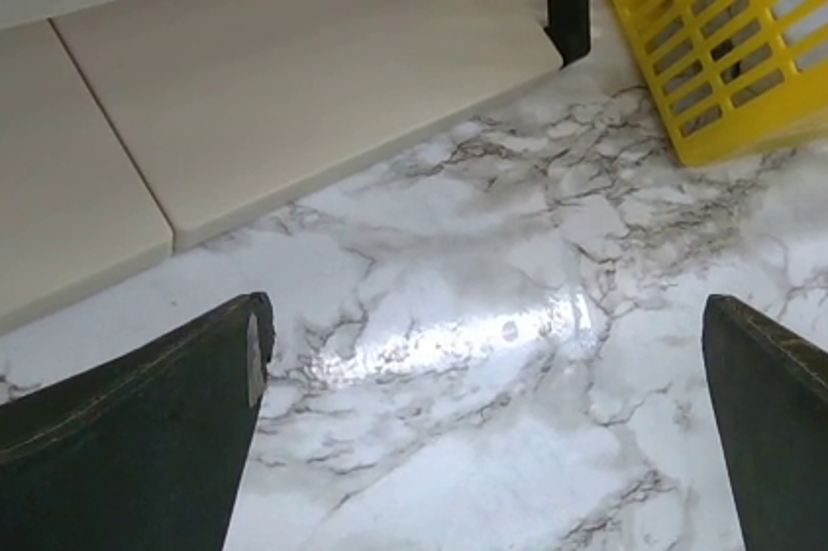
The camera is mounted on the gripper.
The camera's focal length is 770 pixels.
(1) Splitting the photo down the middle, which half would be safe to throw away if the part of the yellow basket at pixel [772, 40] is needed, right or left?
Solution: left
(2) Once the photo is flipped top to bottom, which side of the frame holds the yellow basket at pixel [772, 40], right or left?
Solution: right
